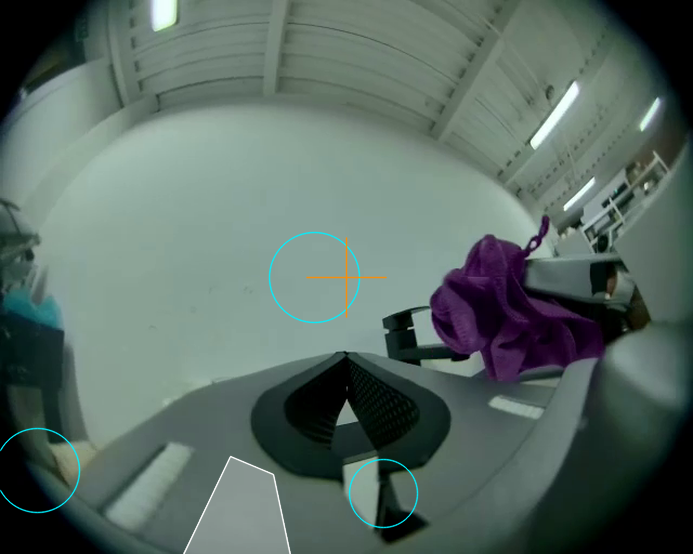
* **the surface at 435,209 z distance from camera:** 576mm.
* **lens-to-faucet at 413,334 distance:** 256mm.
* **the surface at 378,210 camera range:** 477mm.
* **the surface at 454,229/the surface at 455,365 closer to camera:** The surface at 455,365.
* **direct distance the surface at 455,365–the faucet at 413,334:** 214mm.
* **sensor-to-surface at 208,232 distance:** 306mm.
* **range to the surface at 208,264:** 279mm.
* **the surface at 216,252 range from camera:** 294mm.
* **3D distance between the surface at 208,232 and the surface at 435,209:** 742mm.
